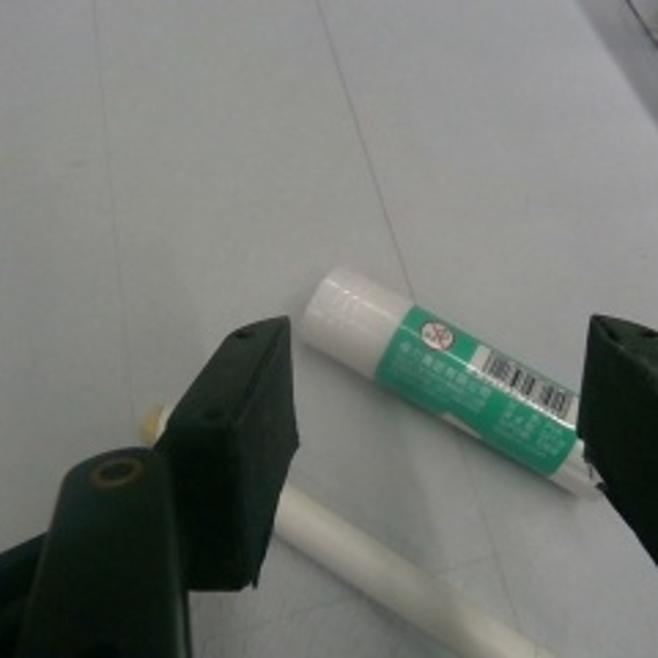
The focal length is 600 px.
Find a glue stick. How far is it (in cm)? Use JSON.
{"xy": [453, 376], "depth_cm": 16.4}
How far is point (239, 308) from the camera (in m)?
0.19
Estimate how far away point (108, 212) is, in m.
0.20
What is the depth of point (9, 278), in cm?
19.0
